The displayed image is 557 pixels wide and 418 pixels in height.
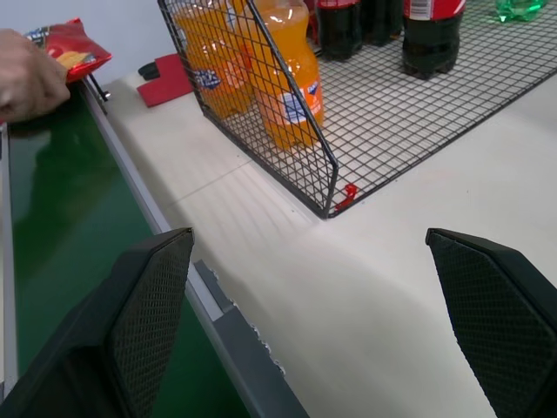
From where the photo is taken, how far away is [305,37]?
287 mm

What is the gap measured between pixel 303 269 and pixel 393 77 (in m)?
0.28

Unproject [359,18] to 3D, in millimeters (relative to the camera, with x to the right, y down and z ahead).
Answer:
(100, -237, 421)

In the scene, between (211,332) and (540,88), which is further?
(540,88)

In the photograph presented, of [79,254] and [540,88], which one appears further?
[540,88]

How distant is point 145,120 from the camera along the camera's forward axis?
46.6 cm

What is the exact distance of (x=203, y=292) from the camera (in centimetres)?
16.6

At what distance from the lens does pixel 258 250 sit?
0.27 m

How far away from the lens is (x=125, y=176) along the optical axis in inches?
9.63

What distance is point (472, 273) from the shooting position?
8.1 centimetres

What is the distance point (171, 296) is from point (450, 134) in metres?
0.31

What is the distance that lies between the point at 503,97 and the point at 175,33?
339 millimetres

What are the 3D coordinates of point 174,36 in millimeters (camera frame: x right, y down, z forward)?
(-109, -183, 357)

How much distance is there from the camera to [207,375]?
13.4 centimetres

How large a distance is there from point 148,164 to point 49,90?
119 millimetres

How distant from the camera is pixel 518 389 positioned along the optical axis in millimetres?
65

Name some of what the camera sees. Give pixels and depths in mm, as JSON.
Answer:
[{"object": "worktop", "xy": [366, 287], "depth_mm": 225}]

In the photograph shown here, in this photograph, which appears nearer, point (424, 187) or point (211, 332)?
point (211, 332)
